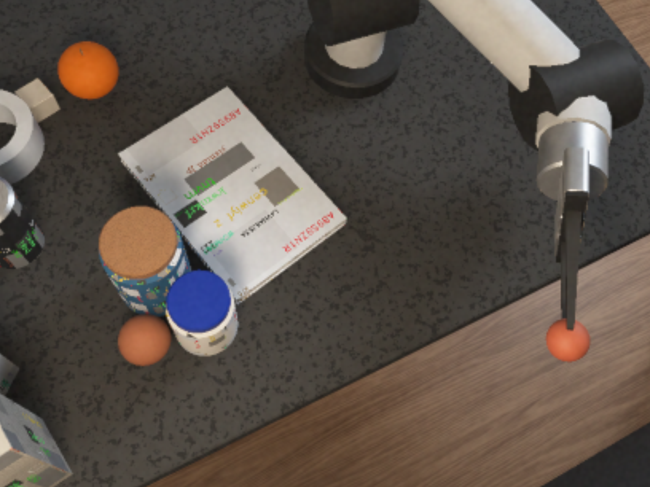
Prompt: What's the distance from my viewpoint to the jar seen at (142, 257)?
[A] 17.2 in
[B] 30.2 in
[C] 53.2 in
Response: B

Prompt: How far back from the lens is the point at (236, 299)?
[A] 35.1 in
[B] 20.1 in
Response: A

Prompt: What's the z-distance of the block seen at (39, 99) from the camera?
[A] 20.2 in
[B] 37.4 in
Response: B

Prompt: The point at (82, 91) or the point at (601, 298), which one's closer?
[A] the point at (601, 298)
[B] the point at (82, 91)
Response: B

Prompt: Estimate, in the real 3D scene, the distance from the block seen at (39, 99) to the point at (82, 91).
[A] 4.3 in
[B] 8.9 in
[C] 2.1 in
[D] 1.0 in
Response: C

Prompt: Please report the distance between the lens and the point at (94, 48).
[A] 20.0 in
[B] 37.3 in
Response: B

Prompt: how far away is the point at (625, 115) from the camera in this shot
[A] 32.5 in
[B] 56.4 in
Response: A

